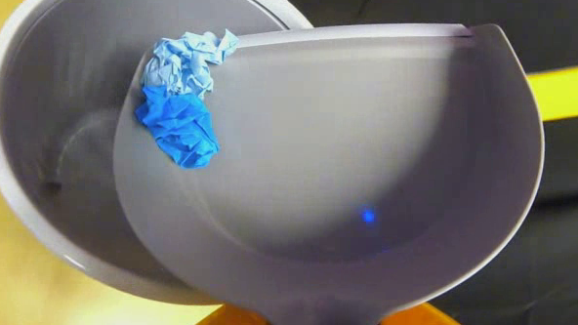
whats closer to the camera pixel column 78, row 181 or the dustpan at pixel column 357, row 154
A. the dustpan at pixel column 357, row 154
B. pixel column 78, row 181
A
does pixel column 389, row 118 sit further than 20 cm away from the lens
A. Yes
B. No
B
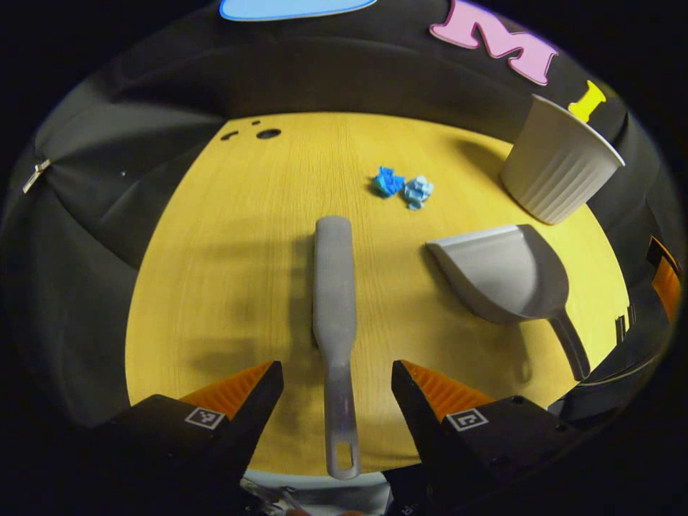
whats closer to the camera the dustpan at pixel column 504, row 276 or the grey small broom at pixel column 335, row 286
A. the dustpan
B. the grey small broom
B
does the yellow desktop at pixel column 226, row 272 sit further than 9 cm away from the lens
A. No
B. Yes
B
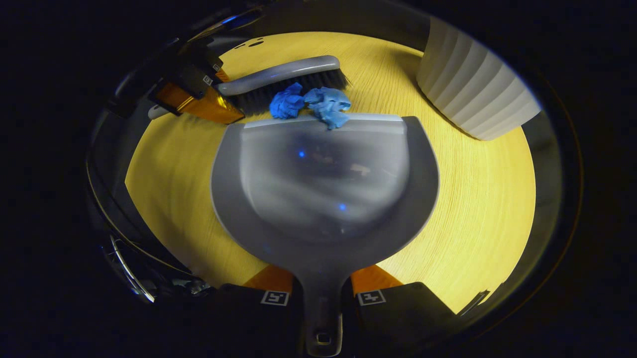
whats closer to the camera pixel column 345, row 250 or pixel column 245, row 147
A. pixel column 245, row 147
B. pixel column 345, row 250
B
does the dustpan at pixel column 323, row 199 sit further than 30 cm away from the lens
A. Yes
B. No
B
